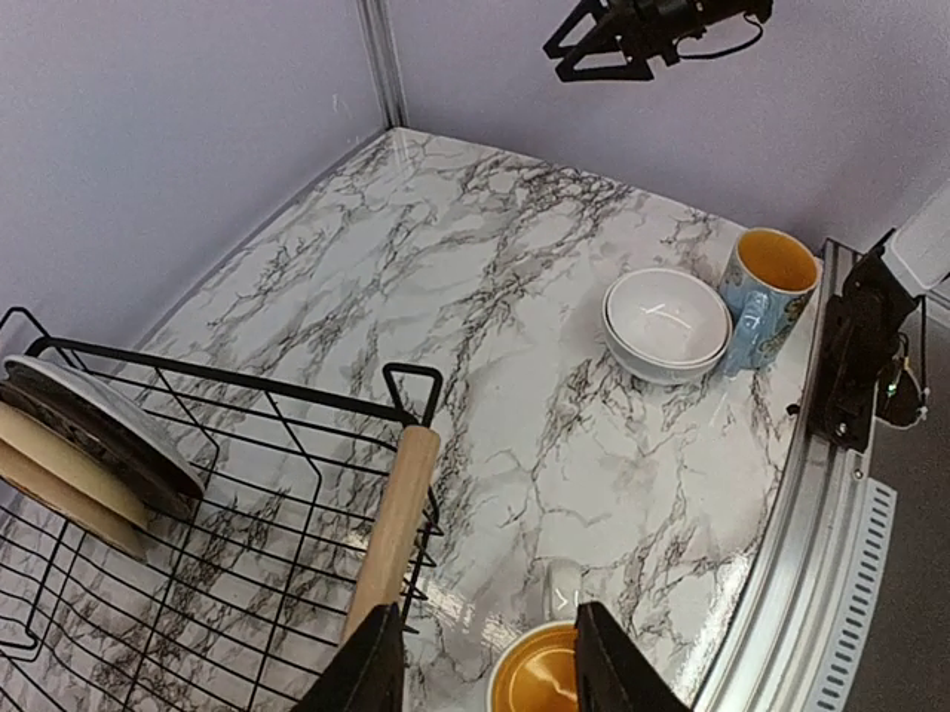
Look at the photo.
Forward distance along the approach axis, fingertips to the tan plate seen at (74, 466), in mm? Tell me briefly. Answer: 142 mm along the approach axis.
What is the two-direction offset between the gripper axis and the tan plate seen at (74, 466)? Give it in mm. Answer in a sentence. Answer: It's 278 mm left and 79 mm down in the gripper's frame.
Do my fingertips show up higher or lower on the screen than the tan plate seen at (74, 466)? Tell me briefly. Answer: The fingertips are lower in the picture.
